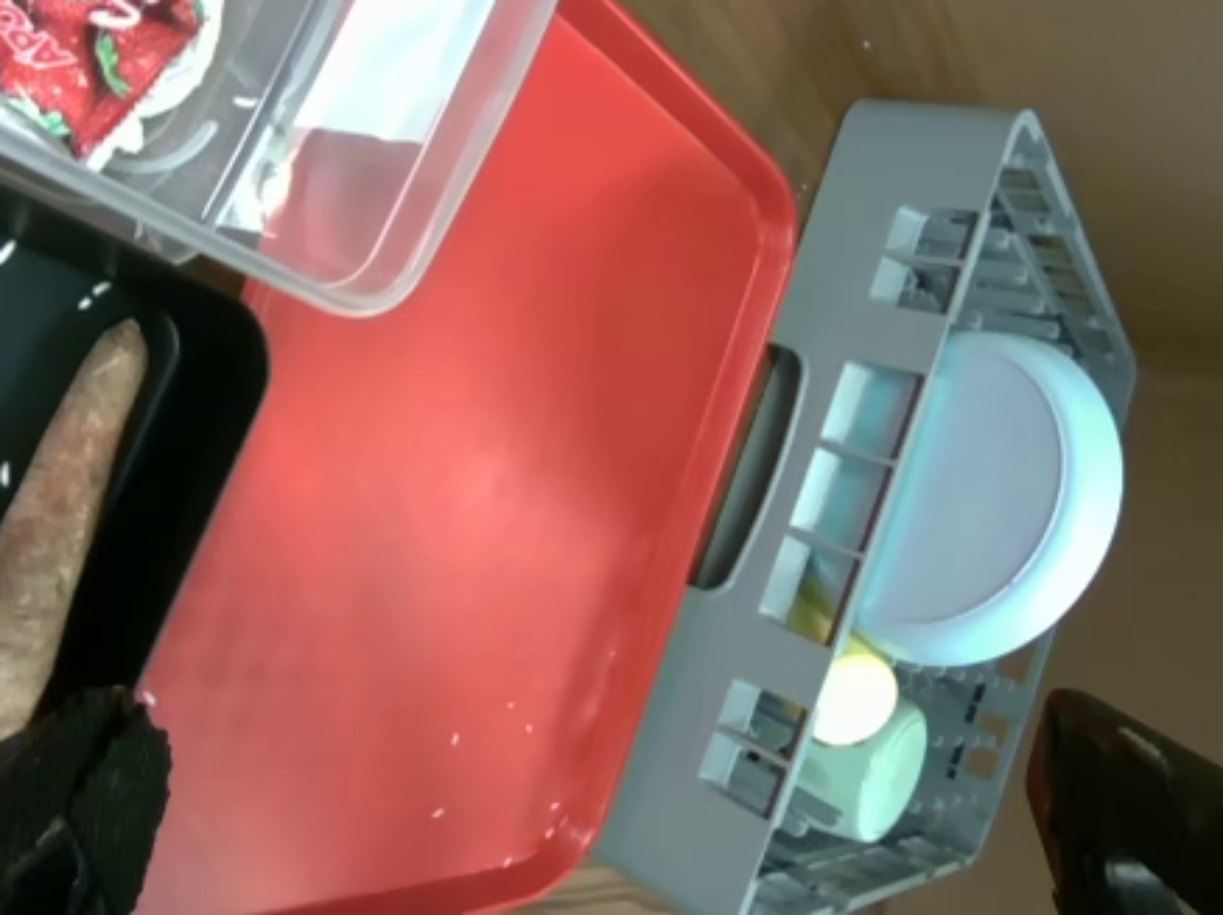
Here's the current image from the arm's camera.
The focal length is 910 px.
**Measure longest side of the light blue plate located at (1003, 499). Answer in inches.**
It comes to about 6.4 in.

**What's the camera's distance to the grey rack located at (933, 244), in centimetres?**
Around 49.9 cm.

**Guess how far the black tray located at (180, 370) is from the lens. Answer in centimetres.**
It's 28.1 cm away.

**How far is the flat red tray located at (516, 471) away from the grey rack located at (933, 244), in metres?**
The distance is about 0.268 m.

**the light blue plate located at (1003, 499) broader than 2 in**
Yes.

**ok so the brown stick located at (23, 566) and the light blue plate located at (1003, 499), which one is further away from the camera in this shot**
The light blue plate is more distant.

